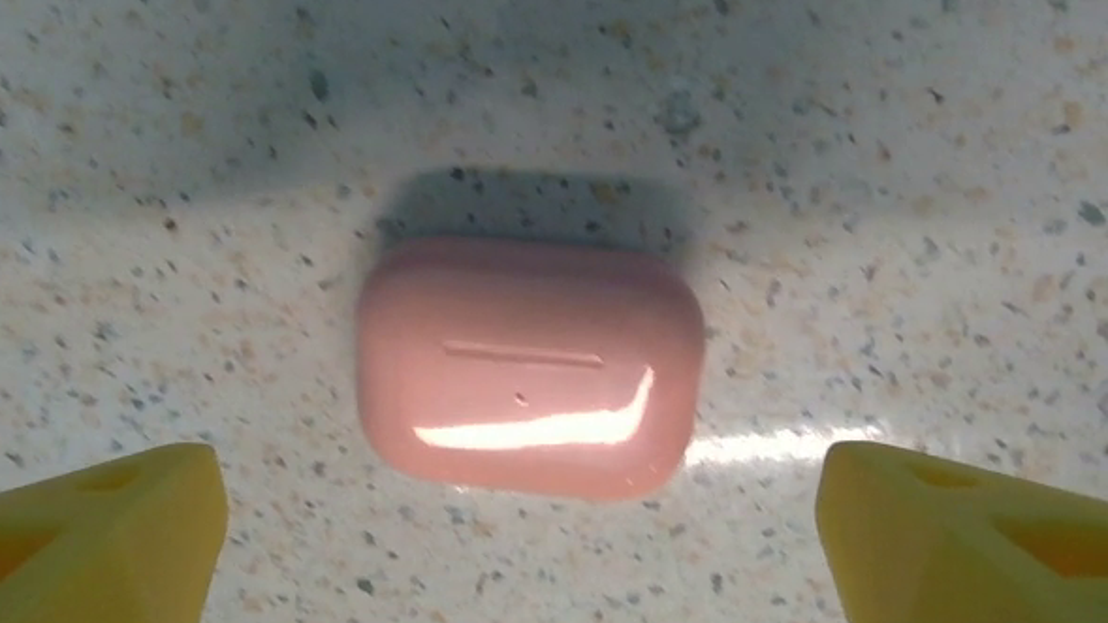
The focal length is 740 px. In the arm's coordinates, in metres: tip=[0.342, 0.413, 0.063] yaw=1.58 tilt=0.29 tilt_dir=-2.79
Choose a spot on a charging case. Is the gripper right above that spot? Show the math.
Charging case: at (529, 371)
Where the gripper would land: (537, 380)
Error right in the image ≈ -0.001 m
Error up in the image ≈ 0.001 m
Image right, in the arm's axes = (cos(yaw), sin(yaw)) = (cos(1.58), sin(1.58)) = (-0.009, 1.000)
Image up, in the arm's axes = (-sin(yaw), cos(yaw)) = (-1.000, -0.009)
Move = error right · image right + error up · image up = -0.001 · (-0.009, 1.000) + 0.001 · (-1.000, -0.009) = (-0.001, -0.001) m
New position = tip + move = (0.342, 0.413) + (-0.001, -0.001) = (0.341, 0.412) m
Length of the move = √((-0.001)² + (-0.001)²) = 0.001 m
Lined up (within 0.02 m)? 0.001 < 0.02, so yes
